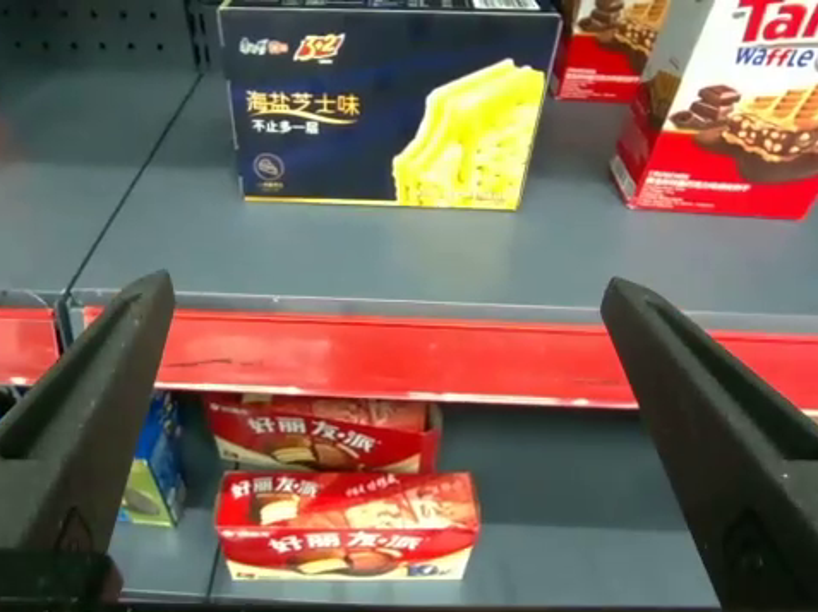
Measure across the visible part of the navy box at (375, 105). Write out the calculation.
Physical size ≈ 16.7 cm
Endpoints: (230, 105), (542, 105)
Size in the image = 542 - 230 = 312 px
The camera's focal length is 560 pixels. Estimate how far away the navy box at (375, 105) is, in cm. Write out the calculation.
Distance from the camera = focal length * physical size / size in the image = 560 * 16.7 / 312 = 30.0 cm
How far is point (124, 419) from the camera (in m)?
0.10
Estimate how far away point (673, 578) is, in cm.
59.1
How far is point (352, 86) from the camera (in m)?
0.29
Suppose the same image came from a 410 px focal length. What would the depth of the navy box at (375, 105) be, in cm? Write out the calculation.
Distance from the camera = focal length * physical size / size in the image = 410 * 16.7 / 312 = 21.9 cm
